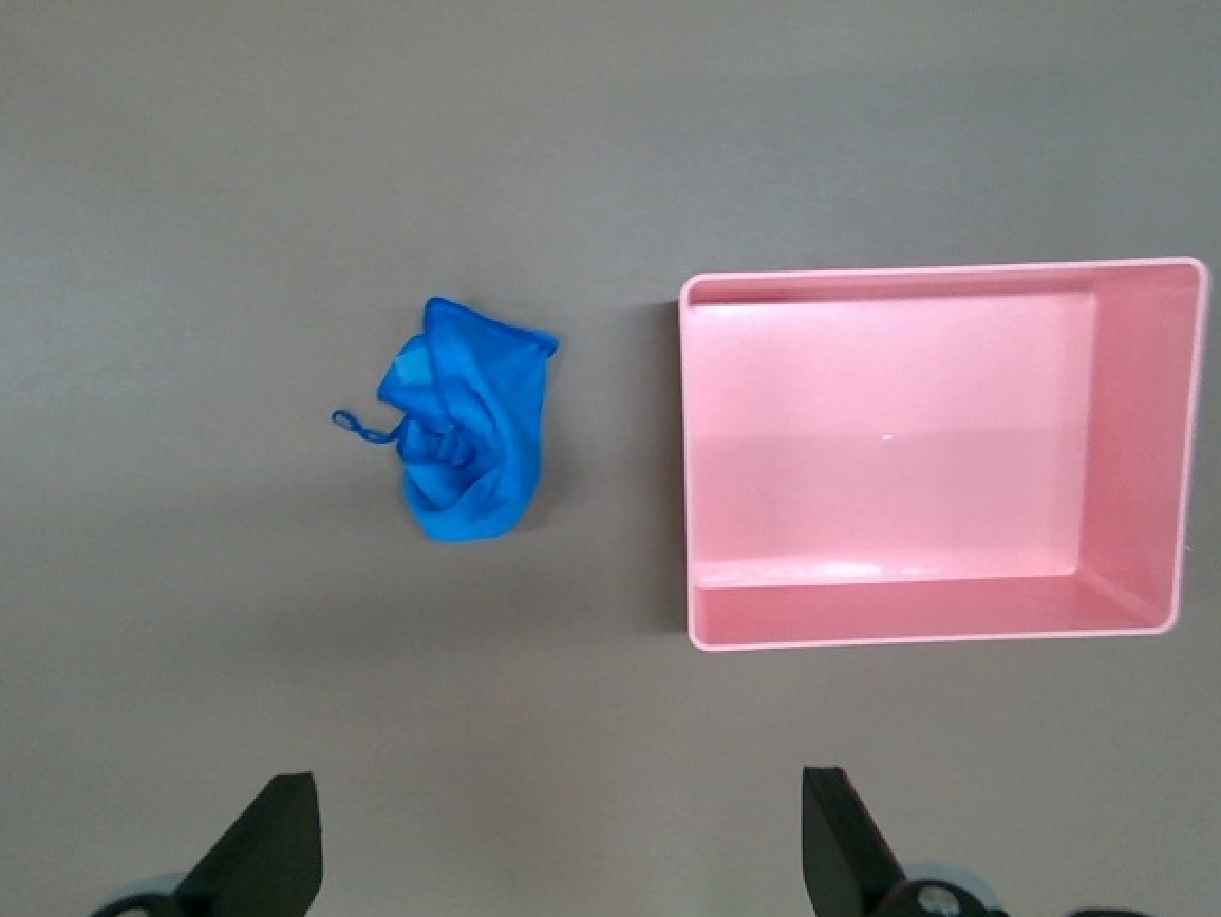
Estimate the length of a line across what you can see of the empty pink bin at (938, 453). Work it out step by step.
Real span ≈ 33.3 cm
Opposite edges: (686, 463), (1193, 446)
Apparent span = √((1193 − 686)² + (463 − 446)²) = 507 px
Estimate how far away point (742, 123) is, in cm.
56.9
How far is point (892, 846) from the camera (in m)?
0.672
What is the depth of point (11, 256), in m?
0.591
